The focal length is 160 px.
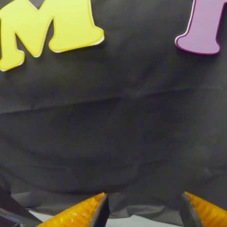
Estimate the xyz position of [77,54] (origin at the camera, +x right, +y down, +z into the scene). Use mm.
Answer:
(-104, -187, 416)

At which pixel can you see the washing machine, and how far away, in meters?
[136, 226], 0.809 meters

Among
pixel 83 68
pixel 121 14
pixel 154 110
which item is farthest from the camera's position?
pixel 154 110

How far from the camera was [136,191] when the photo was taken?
0.776 metres

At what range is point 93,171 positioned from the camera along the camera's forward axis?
2.274 ft

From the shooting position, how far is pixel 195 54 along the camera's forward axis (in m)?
0.393

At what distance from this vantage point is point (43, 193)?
882 millimetres

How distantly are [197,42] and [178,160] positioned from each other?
1.663 feet

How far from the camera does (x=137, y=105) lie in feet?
1.614

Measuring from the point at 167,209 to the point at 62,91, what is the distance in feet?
3.118

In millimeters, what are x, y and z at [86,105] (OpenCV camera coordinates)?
(-86, -32, 503)

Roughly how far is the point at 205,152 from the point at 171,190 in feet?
1.085

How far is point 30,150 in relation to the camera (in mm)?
641

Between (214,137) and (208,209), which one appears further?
(214,137)

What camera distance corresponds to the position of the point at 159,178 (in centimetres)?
67.8

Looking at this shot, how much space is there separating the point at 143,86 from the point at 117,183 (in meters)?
0.554

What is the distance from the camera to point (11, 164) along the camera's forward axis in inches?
28.47

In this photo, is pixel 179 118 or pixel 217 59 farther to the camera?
pixel 179 118
